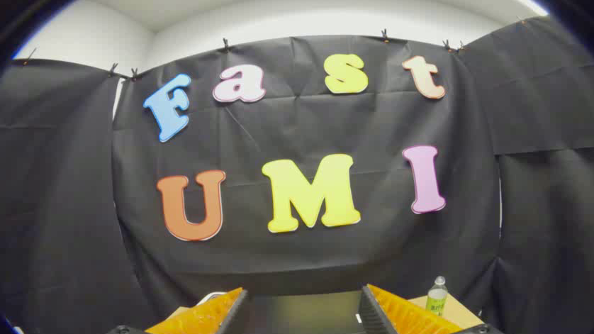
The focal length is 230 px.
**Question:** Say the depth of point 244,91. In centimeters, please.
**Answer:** roughly 96.2 centimetres

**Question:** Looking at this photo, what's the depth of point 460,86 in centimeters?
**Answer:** roughly 91.8 centimetres

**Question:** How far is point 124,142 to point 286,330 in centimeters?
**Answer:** roughly 114.5 centimetres

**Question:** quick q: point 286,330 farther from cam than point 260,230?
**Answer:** nope

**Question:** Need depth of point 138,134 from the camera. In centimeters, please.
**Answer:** roughly 91.3 centimetres

